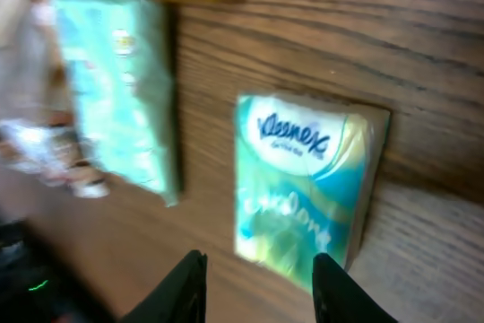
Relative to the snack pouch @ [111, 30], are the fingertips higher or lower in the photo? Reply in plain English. In the photo, the fingertips appear lower than the snack pouch @ [111, 30].
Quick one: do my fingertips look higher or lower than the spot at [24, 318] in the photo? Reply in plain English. The fingertips are higher in the photo.
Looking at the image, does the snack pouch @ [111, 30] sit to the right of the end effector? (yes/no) No
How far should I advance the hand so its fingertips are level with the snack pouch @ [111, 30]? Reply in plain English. Approximately 7.5 cm.
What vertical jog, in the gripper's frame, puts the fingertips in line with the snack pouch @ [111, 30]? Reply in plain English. Roughly 7.0 cm up.
